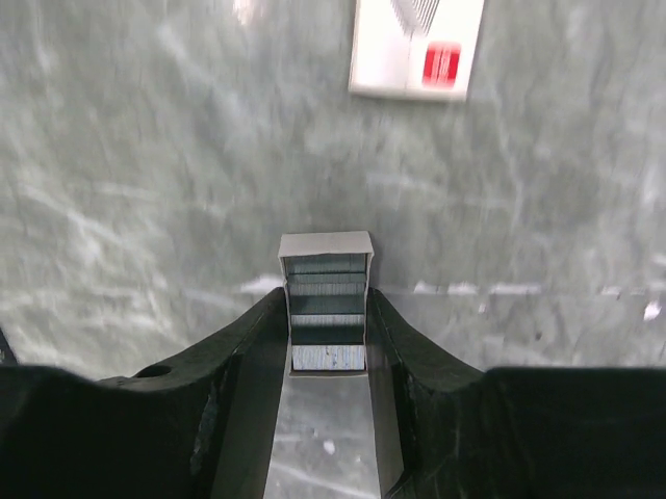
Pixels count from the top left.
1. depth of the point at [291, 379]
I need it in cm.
17.1 centimetres.
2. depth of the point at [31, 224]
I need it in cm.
14.6 centimetres.
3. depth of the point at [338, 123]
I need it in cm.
12.6 centimetres.
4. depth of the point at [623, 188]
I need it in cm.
13.0 centimetres.
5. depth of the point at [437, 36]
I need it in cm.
10.0 centimetres.
